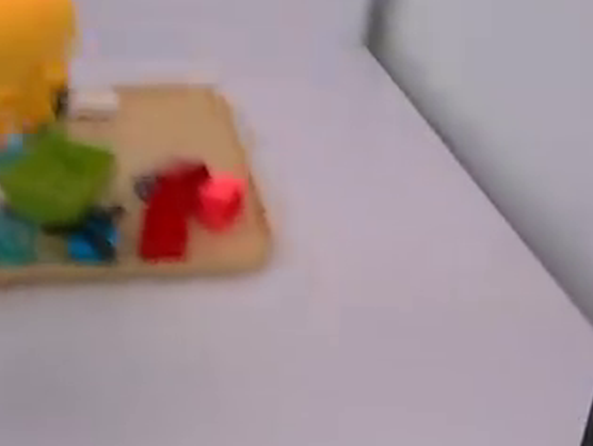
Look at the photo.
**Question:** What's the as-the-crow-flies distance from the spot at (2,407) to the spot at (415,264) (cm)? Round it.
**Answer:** 28 cm.

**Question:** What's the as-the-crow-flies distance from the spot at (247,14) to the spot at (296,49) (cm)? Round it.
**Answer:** 10 cm.

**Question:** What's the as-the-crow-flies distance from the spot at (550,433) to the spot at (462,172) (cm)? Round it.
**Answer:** 26 cm.

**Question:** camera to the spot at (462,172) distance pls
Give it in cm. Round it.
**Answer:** 62 cm.

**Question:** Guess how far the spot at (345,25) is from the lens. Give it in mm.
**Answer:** 854 mm.

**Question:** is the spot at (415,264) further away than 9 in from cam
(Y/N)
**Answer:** Y.

